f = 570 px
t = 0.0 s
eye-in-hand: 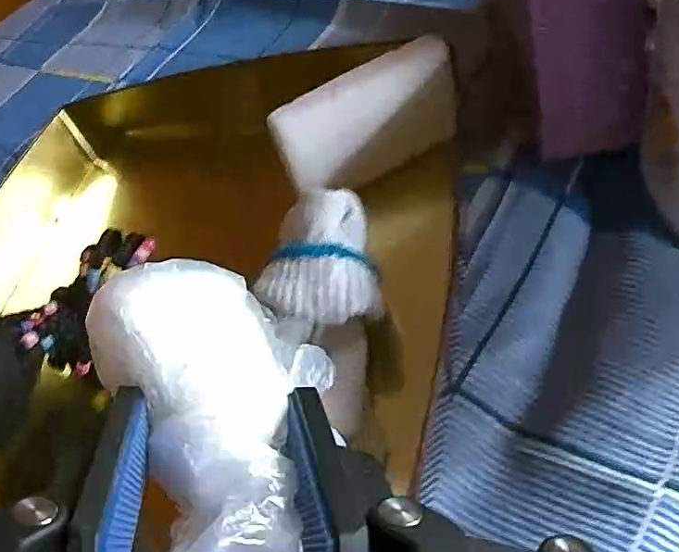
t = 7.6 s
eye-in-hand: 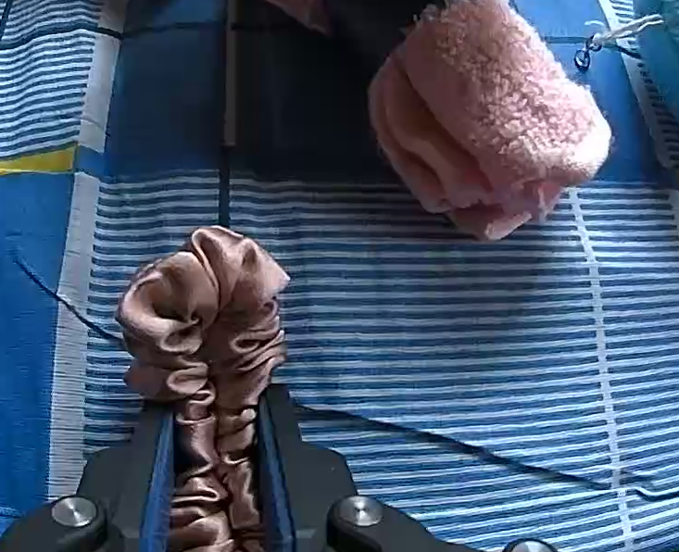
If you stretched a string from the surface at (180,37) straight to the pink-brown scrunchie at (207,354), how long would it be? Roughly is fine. approximately 96 mm
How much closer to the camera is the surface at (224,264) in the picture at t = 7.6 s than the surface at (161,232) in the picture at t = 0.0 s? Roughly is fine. 208 mm
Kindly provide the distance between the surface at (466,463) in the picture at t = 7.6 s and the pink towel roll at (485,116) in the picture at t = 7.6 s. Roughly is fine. approximately 76 mm
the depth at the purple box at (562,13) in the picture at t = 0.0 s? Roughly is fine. approximately 202 mm
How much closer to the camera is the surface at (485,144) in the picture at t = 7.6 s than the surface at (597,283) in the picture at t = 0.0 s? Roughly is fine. 116 mm
